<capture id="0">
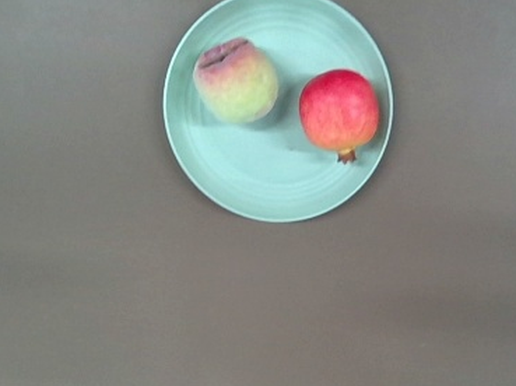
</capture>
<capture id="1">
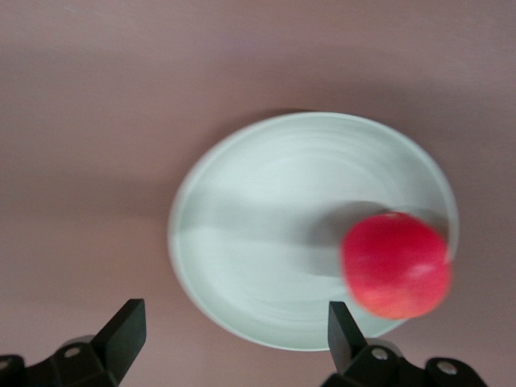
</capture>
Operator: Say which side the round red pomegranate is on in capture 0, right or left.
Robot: right
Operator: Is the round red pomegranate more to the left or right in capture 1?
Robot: right
